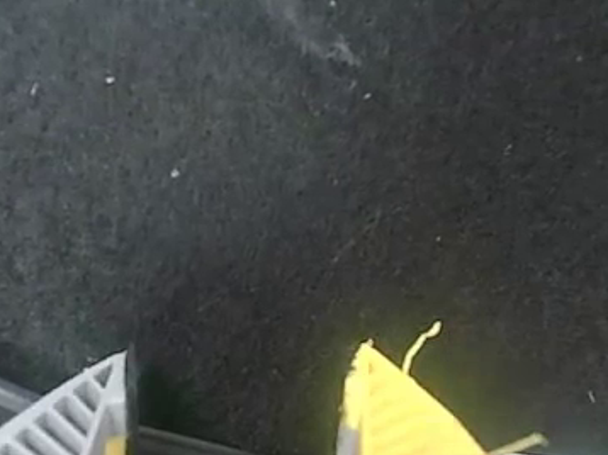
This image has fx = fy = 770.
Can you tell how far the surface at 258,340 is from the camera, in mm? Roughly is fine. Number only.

131

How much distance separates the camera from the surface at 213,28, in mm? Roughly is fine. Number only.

126

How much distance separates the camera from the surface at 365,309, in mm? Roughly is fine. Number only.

135

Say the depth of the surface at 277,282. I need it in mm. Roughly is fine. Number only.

131

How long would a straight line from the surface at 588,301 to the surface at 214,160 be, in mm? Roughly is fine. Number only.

71

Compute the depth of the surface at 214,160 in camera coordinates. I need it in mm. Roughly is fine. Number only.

127

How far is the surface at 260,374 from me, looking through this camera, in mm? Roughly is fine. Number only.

132

